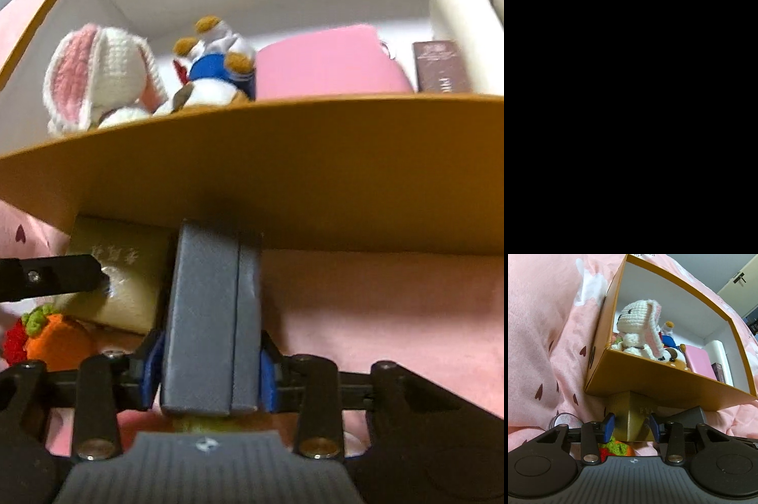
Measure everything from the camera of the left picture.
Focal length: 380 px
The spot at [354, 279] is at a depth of 6.8 in.
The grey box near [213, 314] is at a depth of 4.7 in.
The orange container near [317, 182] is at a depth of 4.9 in.
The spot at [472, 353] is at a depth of 5.5 in.
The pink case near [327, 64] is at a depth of 6.6 in.
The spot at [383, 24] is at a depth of 8.2 in.
